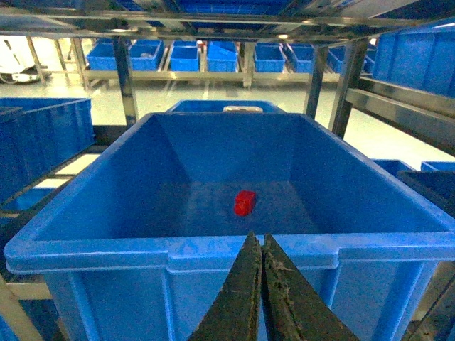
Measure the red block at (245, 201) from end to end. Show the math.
Actual size ≈ 5.3 cm
Edge pixels: (243, 216), (247, 190)
Size in the image = √((247 - 243)² + (216 - 190)²) = 26 px
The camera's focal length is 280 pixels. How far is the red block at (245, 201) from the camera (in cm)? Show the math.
Distance = focal length × actual size / size in the image = 280 × 5.3 / 26 = 57.1 cm
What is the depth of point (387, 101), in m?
0.751
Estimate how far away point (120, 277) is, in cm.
20.6
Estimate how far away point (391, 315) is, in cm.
24.9
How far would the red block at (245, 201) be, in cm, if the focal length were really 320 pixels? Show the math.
Distance = focal length × actual size / size in the image = 320 × 5.3 / 26 = 65.2 cm
